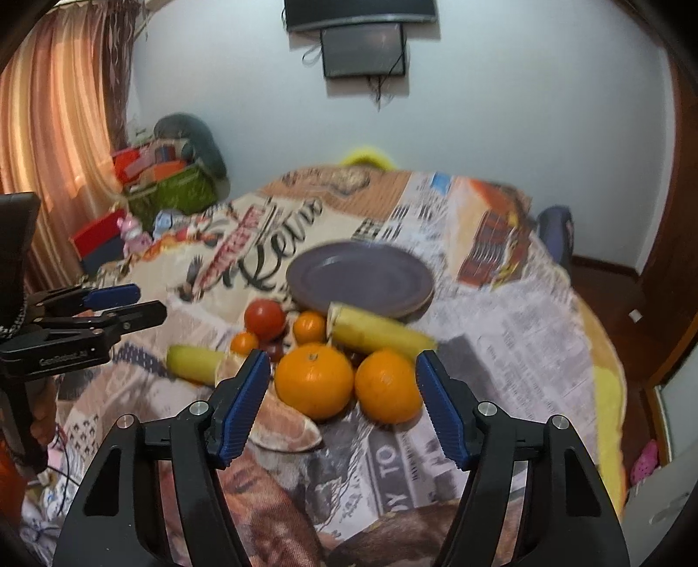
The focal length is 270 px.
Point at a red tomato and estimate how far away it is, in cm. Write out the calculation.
Pixel: (265, 317)
Opposite edges: (249, 304), (281, 332)
Span in the image = sqrt((281 - 249)^2 + (332 - 304)^2) = 43 px
True span: about 4.7 cm
Depth = focal length * true span / span in the image = 270 * 4.7 / 43 = 29.5 cm
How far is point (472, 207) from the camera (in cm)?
48.3
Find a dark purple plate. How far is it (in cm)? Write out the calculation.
Pixel: (376, 278)
Opposite edges: (286, 274), (433, 283)
Span in the image = sqrt((433 - 286)^2 + (283 - 274)^2) = 147 px
True span: about 19.2 cm
Depth = focal length * true span / span in the image = 270 * 19.2 / 147 = 35.3 cm
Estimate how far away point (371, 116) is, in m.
1.150
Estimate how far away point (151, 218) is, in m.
1.280
